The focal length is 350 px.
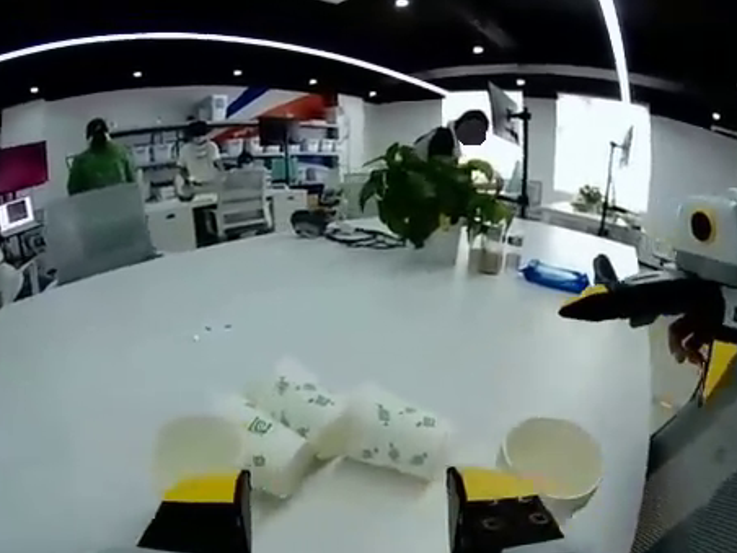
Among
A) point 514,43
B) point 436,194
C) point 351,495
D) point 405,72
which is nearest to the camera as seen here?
point 351,495

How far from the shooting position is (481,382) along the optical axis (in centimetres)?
40.1

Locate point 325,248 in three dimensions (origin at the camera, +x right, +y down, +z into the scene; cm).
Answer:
(-12.7, -8.3, 101.6)

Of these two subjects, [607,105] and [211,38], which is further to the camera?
[607,105]

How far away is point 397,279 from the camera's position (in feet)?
2.51

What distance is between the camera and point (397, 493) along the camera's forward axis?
245 millimetres

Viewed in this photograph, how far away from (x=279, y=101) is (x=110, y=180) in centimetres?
464.9

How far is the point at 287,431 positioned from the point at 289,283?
1.636 ft

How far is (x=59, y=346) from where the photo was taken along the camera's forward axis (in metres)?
0.41

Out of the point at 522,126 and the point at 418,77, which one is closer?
the point at 522,126

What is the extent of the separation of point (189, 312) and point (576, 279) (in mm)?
848

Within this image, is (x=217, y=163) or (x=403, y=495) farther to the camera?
(x=217, y=163)

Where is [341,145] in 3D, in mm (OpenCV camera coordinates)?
(-482, -2495, 6255)

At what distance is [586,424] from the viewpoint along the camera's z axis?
312mm

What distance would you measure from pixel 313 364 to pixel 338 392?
0.216ft

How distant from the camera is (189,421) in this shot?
0.20 m

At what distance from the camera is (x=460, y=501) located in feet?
0.26

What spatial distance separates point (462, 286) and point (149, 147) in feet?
16.08

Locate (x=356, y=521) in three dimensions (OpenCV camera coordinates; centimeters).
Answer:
(-0.7, 18.7, 21.7)

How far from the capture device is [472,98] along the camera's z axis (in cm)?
544.9

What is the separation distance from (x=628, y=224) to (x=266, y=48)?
509.5cm

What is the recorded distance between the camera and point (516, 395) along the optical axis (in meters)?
0.37

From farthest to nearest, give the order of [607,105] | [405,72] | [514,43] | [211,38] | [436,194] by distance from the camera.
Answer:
1. [405,72]
2. [607,105]
3. [514,43]
4. [211,38]
5. [436,194]
